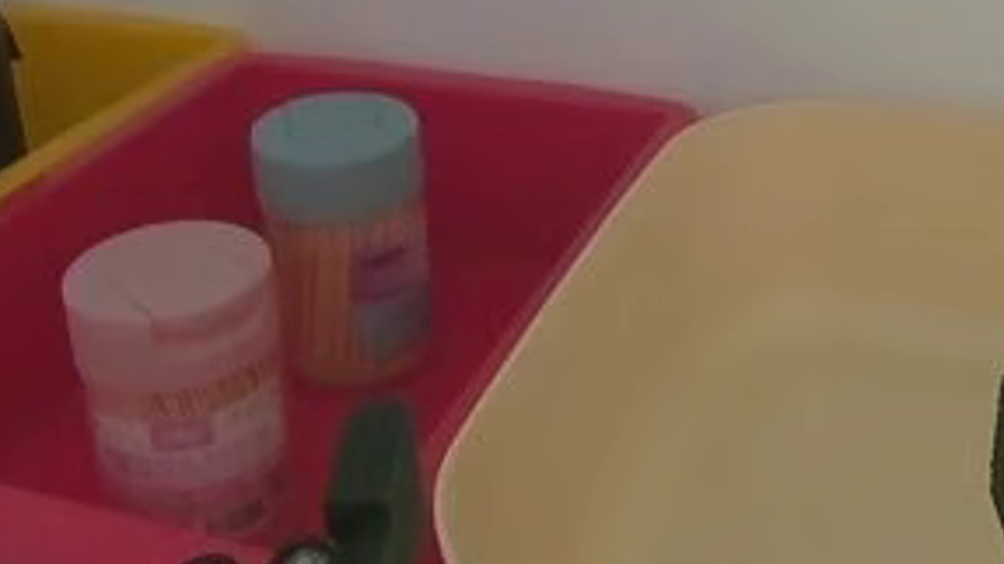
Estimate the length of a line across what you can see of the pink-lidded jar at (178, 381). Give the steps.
Actual size ≈ 4.4 cm
Endpoints: (86, 386), (278, 376)
Size in pixels = √((278 - 86)² + (386 - 376)²) = 192 px
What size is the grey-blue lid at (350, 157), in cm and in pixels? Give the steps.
Actual size ≈ 4.7 cm
Endpoints: (253, 157), (421, 157)
Size in pixels = 421 - 253 = 168 px
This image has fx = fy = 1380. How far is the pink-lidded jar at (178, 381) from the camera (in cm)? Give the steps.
Distance = focal length × actual size / size in pixels = 1380 × 4.4 / 192 = 31.6 cm
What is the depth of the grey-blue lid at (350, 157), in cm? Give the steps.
Distance = focal length × actual size / size in pixels = 1380 × 4.7 / 168 = 38.6 cm
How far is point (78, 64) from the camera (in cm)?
52.2
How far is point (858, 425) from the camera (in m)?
0.405
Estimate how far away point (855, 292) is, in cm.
44.6
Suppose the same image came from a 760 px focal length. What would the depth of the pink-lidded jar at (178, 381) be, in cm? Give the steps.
Distance = focal length × actual size / size in pixels = 760 × 4.4 / 192 = 17.4 cm
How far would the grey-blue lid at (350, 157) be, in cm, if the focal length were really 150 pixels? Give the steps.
Distance = focal length × actual size / size in pixels = 150 × 4.7 / 168 = 4.2 cm
